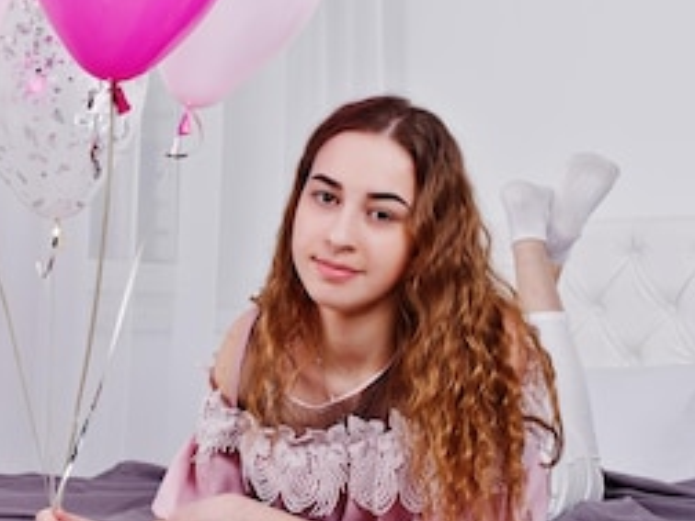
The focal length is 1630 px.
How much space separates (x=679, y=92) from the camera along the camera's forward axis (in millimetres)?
3801

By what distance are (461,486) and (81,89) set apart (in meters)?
1.43

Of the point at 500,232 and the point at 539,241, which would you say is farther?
the point at 500,232

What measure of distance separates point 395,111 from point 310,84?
2.09 meters

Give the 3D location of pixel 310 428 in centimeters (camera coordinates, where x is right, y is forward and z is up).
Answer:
(-5, 203, -21)

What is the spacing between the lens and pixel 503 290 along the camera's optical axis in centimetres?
214

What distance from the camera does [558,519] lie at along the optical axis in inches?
93.0

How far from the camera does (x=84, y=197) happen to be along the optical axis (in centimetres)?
323

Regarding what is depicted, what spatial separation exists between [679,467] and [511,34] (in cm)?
135

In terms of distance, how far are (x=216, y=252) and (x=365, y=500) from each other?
1.90 meters

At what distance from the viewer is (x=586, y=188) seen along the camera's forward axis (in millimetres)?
2812

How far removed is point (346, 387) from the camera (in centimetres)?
206

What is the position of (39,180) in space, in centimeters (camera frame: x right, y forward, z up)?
(-60, 316, 16)

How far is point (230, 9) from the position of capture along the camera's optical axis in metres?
2.50

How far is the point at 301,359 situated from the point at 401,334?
5.2 inches

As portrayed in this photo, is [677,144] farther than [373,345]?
Yes

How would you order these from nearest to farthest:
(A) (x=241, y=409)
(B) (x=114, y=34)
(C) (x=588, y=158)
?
(B) (x=114, y=34) < (A) (x=241, y=409) < (C) (x=588, y=158)

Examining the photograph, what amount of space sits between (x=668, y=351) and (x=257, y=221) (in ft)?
3.36

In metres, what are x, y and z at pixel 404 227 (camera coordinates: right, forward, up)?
(0.07, 1.99, 0.04)

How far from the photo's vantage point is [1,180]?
10.6 ft

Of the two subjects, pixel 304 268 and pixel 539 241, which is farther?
pixel 539 241

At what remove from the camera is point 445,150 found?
2041mm

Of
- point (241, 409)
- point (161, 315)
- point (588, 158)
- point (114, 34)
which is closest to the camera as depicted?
point (114, 34)
